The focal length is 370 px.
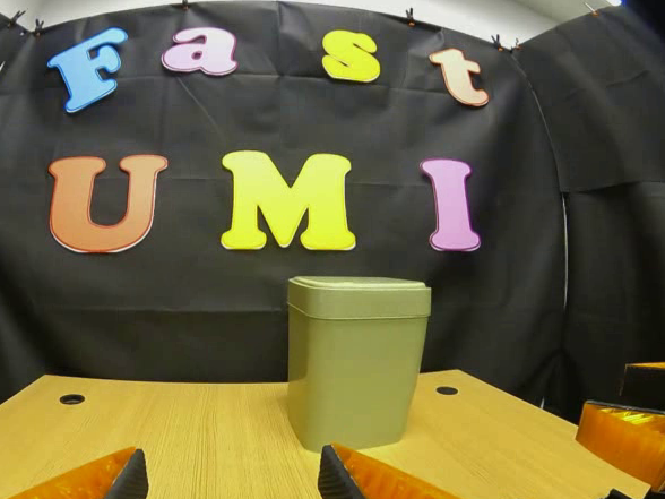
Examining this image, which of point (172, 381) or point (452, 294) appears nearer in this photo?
point (172, 381)

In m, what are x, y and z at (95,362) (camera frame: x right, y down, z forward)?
(-0.529, 0.283, 0.650)

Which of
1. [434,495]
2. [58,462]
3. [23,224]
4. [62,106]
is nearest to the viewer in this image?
[434,495]

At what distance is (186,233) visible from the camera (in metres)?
0.79

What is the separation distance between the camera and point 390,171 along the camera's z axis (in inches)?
38.69

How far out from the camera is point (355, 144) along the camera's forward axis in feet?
3.21

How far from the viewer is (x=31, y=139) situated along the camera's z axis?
0.68 meters

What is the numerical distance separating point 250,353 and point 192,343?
0.14 metres

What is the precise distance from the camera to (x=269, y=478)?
14.47 inches

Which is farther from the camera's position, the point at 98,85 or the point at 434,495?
the point at 98,85

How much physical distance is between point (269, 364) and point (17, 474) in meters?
0.62

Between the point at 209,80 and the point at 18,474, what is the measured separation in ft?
3.62

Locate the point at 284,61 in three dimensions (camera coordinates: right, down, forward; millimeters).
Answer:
(-100, -651, 960)

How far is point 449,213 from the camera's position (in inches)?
38.48

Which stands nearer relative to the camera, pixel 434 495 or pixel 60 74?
pixel 434 495

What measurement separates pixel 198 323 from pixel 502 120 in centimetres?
114.2

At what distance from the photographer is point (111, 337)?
0.68 meters

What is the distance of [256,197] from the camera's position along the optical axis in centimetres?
87.5

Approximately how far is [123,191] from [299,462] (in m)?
0.76

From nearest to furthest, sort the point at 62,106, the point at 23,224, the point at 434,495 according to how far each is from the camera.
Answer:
the point at 434,495, the point at 23,224, the point at 62,106

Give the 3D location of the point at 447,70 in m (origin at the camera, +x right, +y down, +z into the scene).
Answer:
(0.420, -0.676, 1.029)

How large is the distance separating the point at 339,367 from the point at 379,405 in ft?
0.32

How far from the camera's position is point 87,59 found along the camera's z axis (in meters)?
0.78
